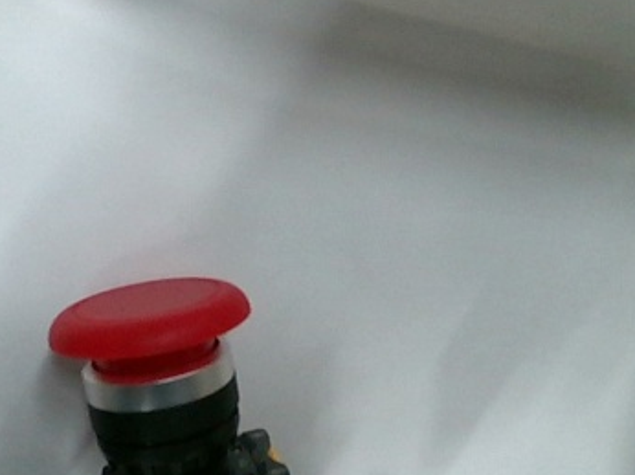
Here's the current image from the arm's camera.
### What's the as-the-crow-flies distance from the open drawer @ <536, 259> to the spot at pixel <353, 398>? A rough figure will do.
2 in.

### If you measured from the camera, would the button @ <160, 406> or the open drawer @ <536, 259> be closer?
The button.

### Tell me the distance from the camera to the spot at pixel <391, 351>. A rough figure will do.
7 in.

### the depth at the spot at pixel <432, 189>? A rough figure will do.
7 in.

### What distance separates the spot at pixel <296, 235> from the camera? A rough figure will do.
6 in.

